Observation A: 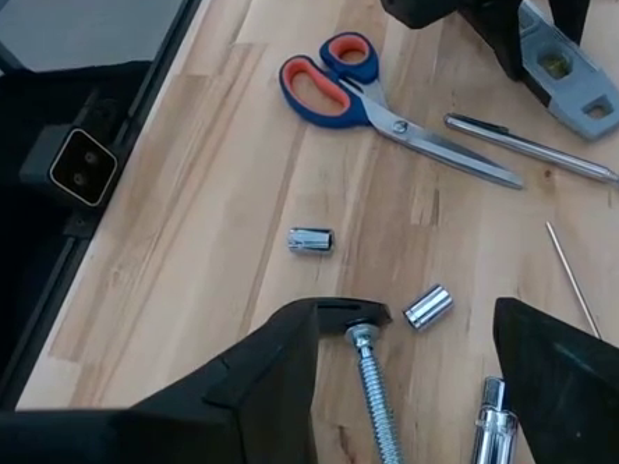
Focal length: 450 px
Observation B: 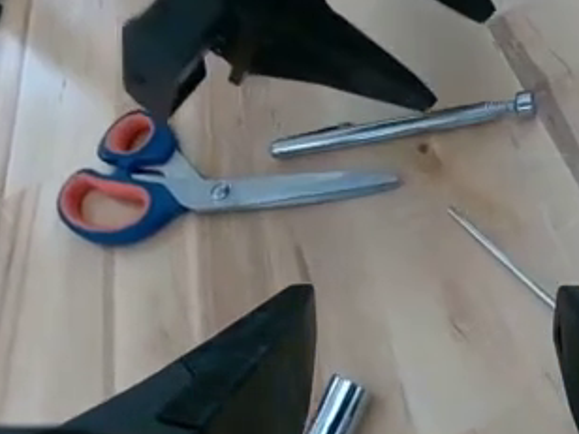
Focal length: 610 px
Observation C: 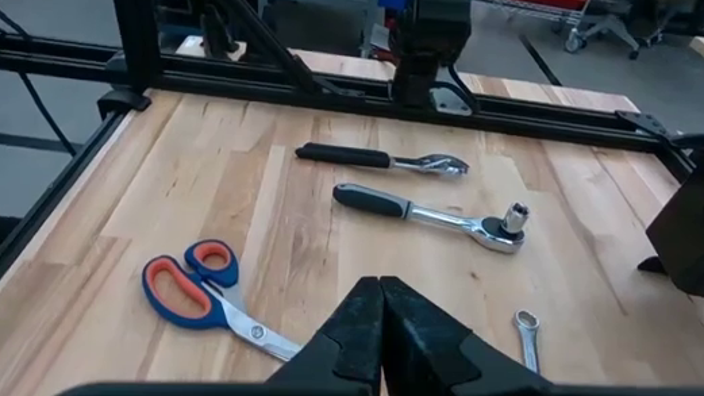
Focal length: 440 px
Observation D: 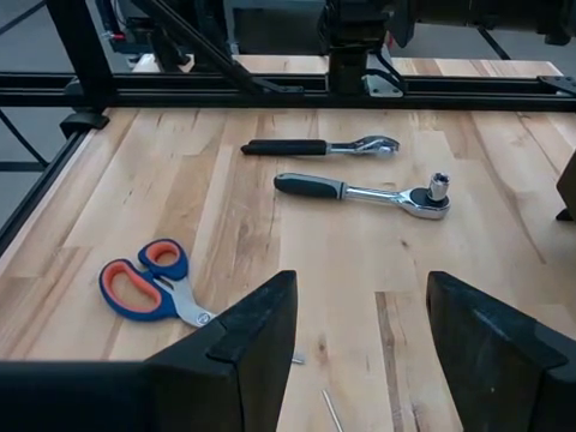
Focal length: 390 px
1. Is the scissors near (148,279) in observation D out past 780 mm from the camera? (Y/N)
N.
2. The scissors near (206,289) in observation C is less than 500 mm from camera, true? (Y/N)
Y.
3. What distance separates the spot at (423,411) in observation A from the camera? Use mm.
235 mm.
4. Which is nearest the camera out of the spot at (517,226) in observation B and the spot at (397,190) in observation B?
The spot at (517,226) in observation B.
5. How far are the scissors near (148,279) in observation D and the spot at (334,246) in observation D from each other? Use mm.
179 mm.
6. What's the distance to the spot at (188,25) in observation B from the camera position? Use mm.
195 mm.
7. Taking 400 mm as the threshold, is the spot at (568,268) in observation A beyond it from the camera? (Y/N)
N.
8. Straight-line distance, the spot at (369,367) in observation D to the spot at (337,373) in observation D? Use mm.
26 mm.
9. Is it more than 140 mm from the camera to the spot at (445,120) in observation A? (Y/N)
Y.
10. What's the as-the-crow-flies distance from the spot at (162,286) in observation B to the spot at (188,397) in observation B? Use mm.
245 mm.
